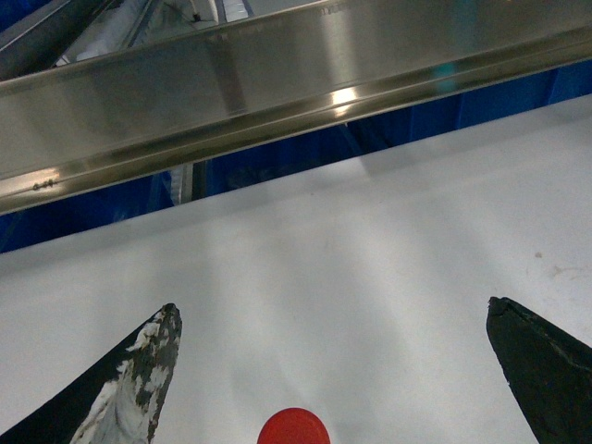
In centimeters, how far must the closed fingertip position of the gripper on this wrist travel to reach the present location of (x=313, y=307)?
22.0

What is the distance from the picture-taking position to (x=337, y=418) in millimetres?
261

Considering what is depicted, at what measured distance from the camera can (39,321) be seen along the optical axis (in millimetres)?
343

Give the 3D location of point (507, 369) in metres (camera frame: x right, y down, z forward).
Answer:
(0.054, 0.037, 0.098)

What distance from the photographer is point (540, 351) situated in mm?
83

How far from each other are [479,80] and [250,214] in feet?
0.823

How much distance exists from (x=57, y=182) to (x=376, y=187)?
29.4 centimetres

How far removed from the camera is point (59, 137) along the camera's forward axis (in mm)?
287

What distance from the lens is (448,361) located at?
0.901 feet

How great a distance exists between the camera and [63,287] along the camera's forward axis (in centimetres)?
36.4

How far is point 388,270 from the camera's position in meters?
0.328

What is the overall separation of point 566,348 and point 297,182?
1.131 ft

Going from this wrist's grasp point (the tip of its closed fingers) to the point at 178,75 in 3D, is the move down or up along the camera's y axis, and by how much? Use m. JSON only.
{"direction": "up", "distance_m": 0.137}

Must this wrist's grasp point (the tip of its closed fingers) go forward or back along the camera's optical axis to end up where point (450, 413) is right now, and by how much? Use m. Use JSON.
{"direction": "forward", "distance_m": 0.153}

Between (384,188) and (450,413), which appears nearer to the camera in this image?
(450,413)

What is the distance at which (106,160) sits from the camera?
311 millimetres

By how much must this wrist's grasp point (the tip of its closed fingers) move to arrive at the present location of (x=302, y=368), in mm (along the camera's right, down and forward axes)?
(-9, 84, 186)

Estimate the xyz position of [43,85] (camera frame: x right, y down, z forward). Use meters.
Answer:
(-0.180, -0.101, 0.258)

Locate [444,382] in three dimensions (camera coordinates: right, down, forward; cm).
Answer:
(10.1, 10.9, 26.6)

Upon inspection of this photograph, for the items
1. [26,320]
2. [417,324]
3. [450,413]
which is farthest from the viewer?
[26,320]

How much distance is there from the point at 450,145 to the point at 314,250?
0.200m

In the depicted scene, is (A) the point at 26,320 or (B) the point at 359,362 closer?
(B) the point at 359,362

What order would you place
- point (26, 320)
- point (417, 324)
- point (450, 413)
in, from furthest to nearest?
point (26, 320) → point (417, 324) → point (450, 413)

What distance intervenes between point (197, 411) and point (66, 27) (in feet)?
1.717

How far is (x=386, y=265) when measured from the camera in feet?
1.090

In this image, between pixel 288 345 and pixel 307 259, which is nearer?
pixel 288 345

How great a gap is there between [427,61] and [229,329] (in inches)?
11.10
